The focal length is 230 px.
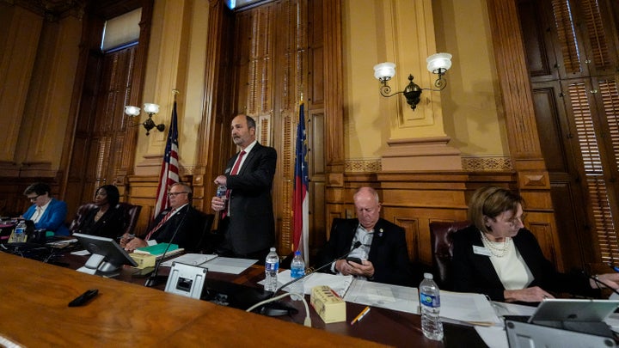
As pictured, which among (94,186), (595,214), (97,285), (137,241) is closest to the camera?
(97,285)

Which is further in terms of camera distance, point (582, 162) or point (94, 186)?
point (94, 186)

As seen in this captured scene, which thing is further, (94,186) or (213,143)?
(94,186)

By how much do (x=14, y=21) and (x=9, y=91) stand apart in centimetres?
157

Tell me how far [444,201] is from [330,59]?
2.16m

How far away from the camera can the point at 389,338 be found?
719mm

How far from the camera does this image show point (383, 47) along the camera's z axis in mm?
2844

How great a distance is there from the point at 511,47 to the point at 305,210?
2.65 meters

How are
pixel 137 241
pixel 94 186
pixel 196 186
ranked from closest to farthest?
pixel 137 241, pixel 196 186, pixel 94 186

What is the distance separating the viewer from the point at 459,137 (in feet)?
8.13

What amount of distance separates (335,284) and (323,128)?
2299 millimetres

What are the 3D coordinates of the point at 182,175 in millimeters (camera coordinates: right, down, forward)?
(-1934, 26, 3557)

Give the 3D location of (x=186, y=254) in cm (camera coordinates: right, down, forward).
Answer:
(-89, 59, 169)

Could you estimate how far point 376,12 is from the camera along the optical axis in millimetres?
2955

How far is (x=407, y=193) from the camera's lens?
2375 mm

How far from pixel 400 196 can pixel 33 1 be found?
28.0 ft

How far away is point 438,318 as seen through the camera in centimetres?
78

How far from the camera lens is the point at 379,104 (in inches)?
108

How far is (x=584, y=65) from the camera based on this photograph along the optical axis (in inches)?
97.2

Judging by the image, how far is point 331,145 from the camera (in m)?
2.83

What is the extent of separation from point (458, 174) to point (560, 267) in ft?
3.52

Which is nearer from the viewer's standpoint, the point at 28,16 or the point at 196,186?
the point at 196,186

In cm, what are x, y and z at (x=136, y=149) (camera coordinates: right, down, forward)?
(-304, -44, 410)
